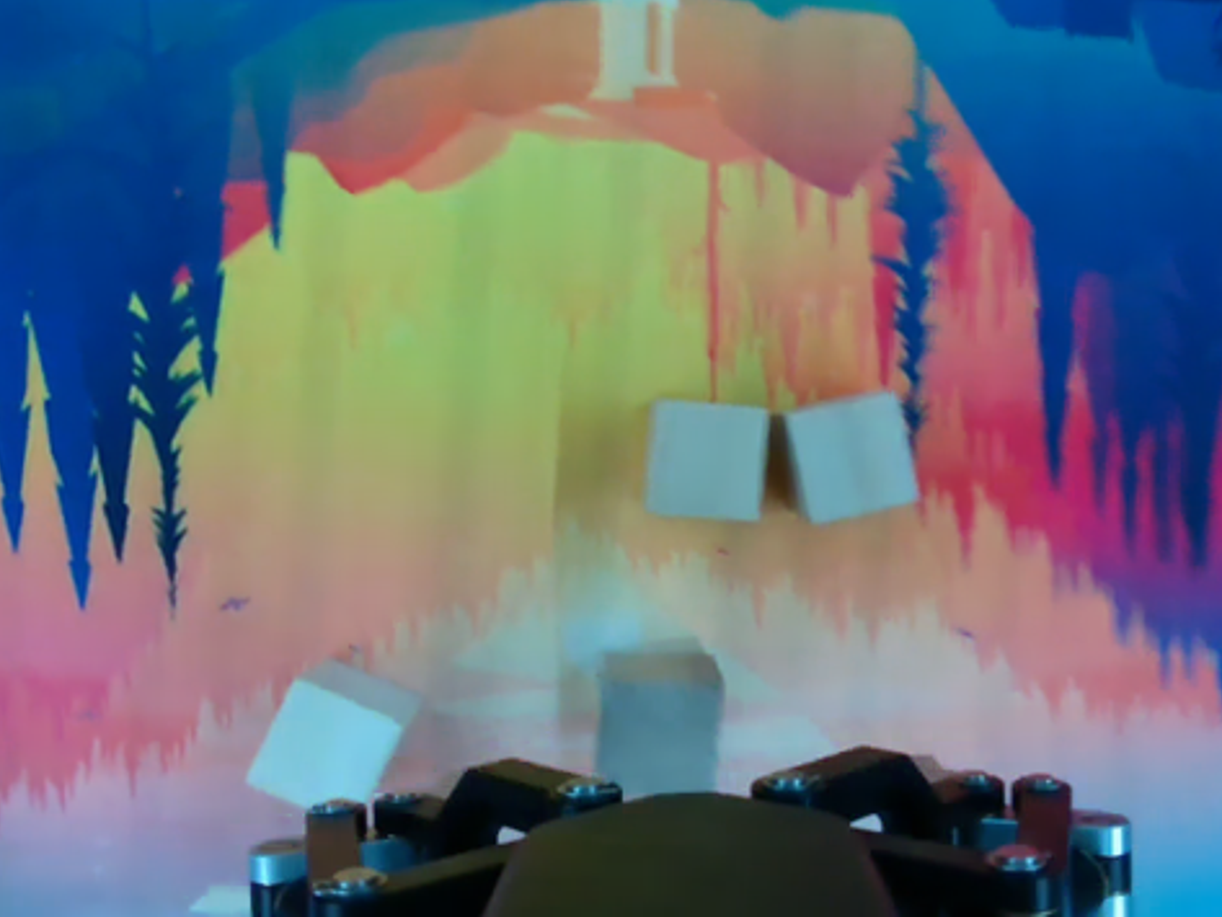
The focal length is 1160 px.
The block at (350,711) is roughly 1.4 inches across.
